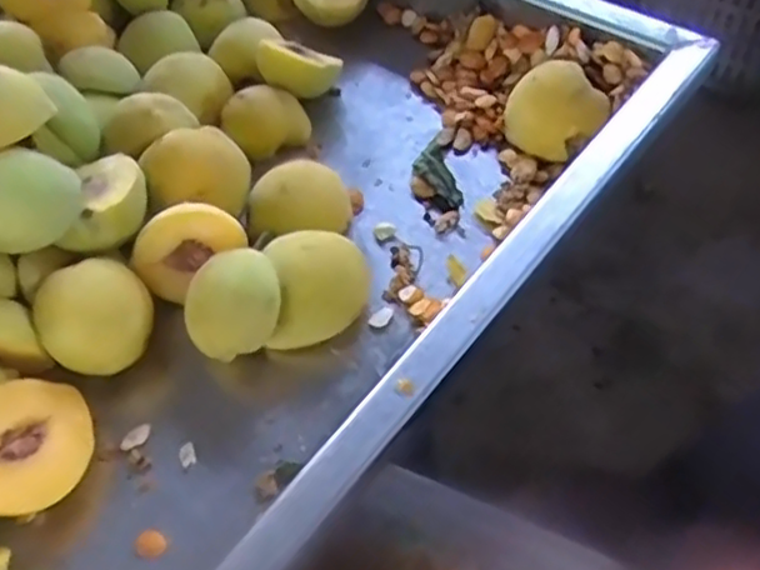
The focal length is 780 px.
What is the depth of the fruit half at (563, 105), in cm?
46.9
